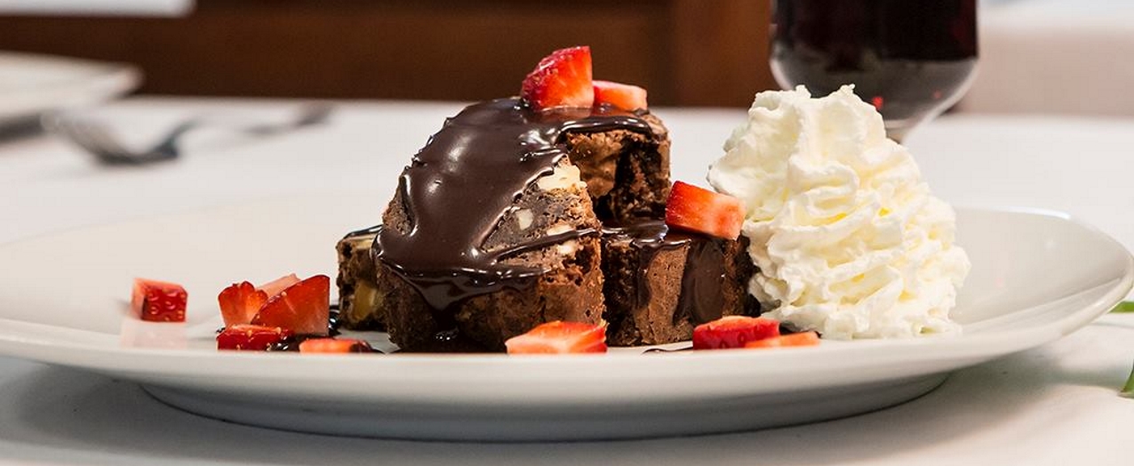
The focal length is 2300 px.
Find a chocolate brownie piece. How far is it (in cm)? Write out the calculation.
Pixel: (508, 303)
Edge pixels: (390, 337), (599, 226)
Apparent size = √((599 − 390)² + (337 − 226)²) = 237 px
Physical size ≈ 6.3 cm
Distance = focal length × physical size / apparent size = 2300 × 6.3 / 237 = 61.1 cm
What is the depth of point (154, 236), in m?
0.760
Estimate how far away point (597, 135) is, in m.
0.674
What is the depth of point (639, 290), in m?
0.648
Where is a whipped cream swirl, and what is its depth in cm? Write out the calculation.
Pixel: (841, 220)
Edge pixels: (752, 104), (929, 333)
Apparent size = √((929 − 752)² + (333 − 104)²) = 289 px
Physical size ≈ 8.2 cm
Distance = focal length × physical size / apparent size = 2300 × 8.2 / 289 = 65.3 cm
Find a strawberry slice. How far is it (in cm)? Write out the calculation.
Pixel: (559, 339)
Edge pixels: (504, 342), (606, 336)
Apparent size = √((606 − 504)² + (342 − 336)²) = 102 px
Physical size ≈ 2.6 cm
Distance = focal length × physical size / apparent size = 2300 × 2.6 / 102 = 58.6 cm
